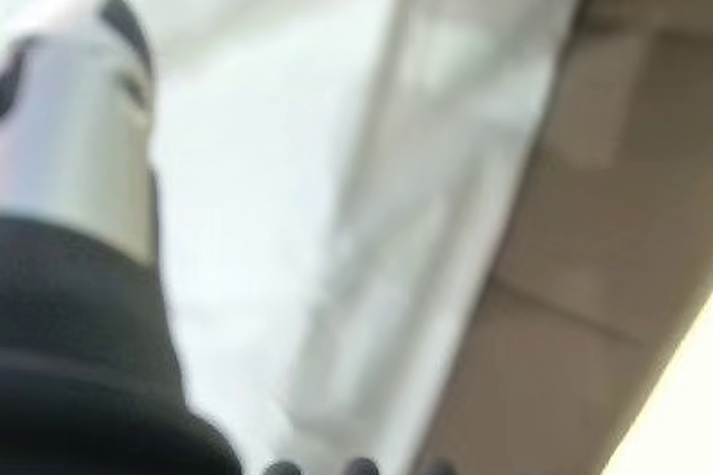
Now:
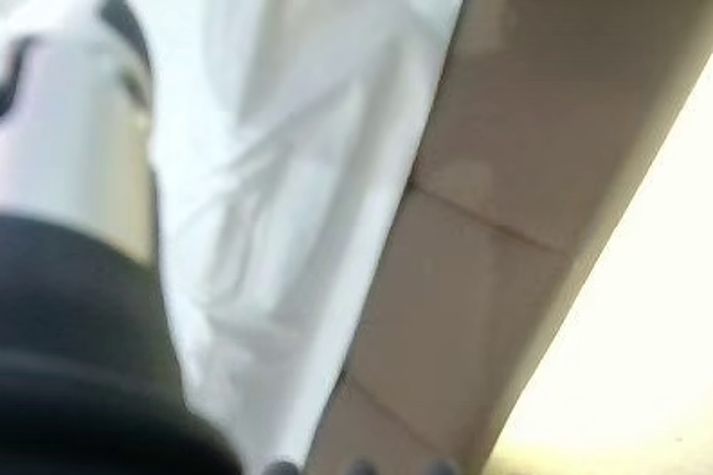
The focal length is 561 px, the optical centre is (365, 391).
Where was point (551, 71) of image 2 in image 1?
[633, 179]
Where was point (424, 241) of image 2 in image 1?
[501, 336]
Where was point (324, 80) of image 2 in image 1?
[409, 196]
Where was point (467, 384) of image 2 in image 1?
out of view
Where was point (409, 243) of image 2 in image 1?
[486, 338]
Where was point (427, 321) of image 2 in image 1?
[507, 414]
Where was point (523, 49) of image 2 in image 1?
[602, 159]
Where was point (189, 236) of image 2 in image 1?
[277, 342]
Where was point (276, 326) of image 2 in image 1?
[352, 420]
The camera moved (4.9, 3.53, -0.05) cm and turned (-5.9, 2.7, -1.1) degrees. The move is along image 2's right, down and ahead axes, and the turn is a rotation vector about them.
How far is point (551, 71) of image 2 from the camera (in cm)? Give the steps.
In image 1: (633, 179)
Lens distortion: too large to triangulate
Depth ~ 43.1 cm
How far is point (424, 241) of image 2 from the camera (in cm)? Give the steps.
In image 1: (501, 336)
Lens distortion: small
With the camera's turn undone = (501, 336) rotated by (5.9, -2.7, 1.1) degrees = (477, 280)
Disparity in x = 477 - 424 = 53 px
Pixels from centre = 477 - 365 = 112 px
Depth = (focal length * move right - pixels from centre * move ahead) / disparity = (561 * 4.9 - 112 * (-0.05)) / 53 = (2748.9 - (-5.6)) / 53 = 2754.5 / 53 = 52.0 cm
